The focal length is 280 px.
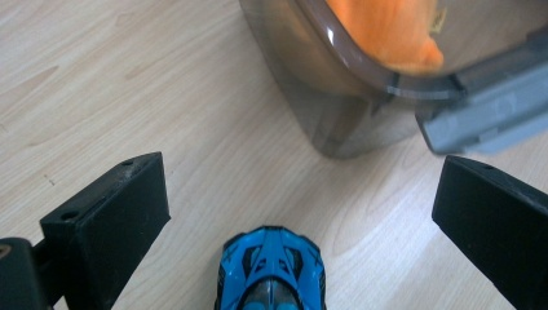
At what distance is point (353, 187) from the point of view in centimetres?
21.7

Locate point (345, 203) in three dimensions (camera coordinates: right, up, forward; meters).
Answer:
(0.054, -0.037, 0.213)

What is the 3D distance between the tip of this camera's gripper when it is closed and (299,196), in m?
0.103

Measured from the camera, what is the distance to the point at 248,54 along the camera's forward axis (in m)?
0.257

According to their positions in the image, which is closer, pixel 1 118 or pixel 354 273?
pixel 354 273

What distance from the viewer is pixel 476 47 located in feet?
0.883

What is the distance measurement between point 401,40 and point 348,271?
0.155 meters

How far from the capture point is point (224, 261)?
176 millimetres

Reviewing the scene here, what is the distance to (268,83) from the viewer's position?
247 mm

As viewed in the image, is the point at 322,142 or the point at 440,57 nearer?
the point at 440,57

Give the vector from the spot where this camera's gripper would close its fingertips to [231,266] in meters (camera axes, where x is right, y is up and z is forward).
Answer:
(-0.036, -0.062, 0.060)

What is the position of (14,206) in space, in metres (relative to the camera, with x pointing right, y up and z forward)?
(-0.191, -0.037, 0.205)

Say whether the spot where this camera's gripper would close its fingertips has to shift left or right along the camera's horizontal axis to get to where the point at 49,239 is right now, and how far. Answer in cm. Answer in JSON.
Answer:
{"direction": "left", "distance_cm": 5.5}

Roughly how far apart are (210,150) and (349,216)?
0.119 metres

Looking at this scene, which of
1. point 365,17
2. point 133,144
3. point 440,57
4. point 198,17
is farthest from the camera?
point 198,17

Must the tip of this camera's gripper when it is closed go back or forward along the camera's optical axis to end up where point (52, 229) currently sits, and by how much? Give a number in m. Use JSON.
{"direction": "back", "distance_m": 0.058}

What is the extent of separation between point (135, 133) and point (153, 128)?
0.015 metres

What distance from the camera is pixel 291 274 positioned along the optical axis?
0.570ft

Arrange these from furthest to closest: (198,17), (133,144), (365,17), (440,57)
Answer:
(198,17), (133,144), (440,57), (365,17)

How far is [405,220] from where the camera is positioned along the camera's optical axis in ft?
0.688

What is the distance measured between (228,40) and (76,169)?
168 millimetres

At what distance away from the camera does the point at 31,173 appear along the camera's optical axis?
0.214 metres

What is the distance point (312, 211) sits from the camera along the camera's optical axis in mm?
210

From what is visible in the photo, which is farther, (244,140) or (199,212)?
(244,140)

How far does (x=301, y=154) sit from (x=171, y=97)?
12.1 cm

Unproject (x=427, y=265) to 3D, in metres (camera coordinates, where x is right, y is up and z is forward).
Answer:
(0.110, -0.079, 0.199)

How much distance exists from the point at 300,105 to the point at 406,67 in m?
0.090
